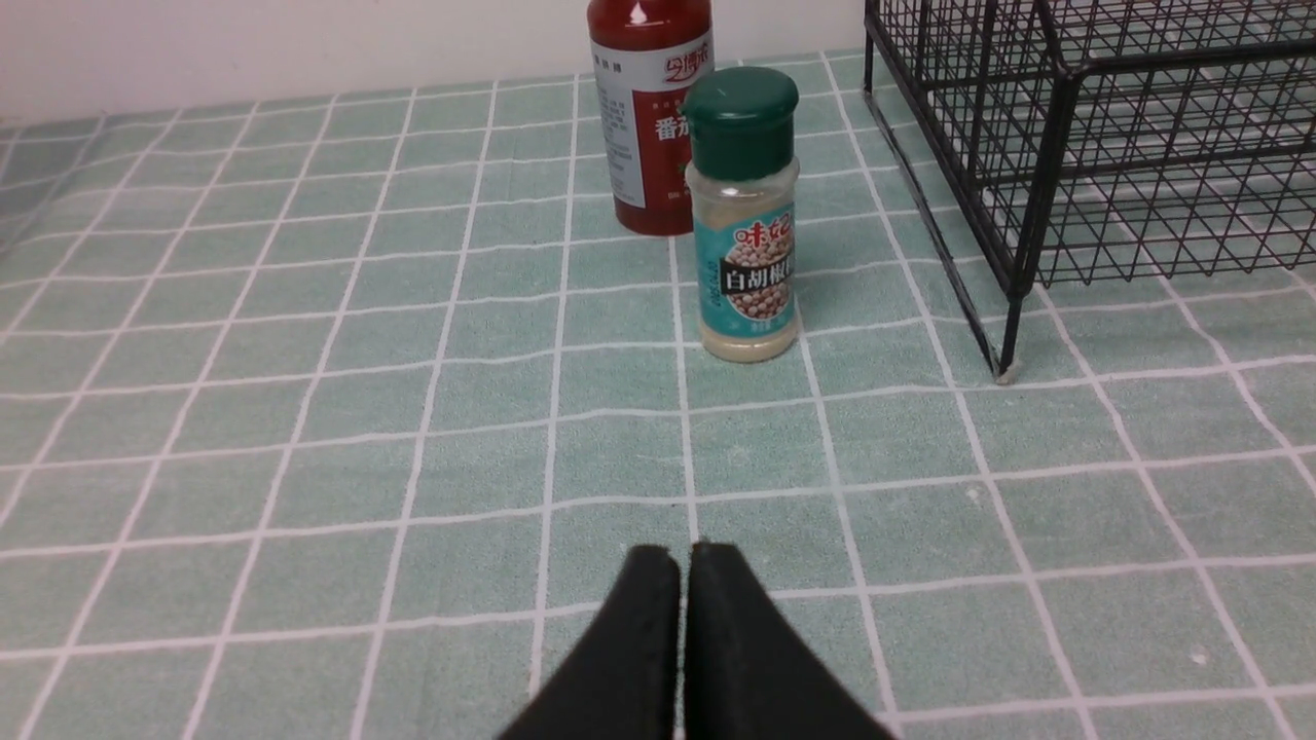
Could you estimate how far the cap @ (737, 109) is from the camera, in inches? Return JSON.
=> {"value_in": 11.4}
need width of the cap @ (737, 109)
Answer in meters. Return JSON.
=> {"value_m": 0.033}
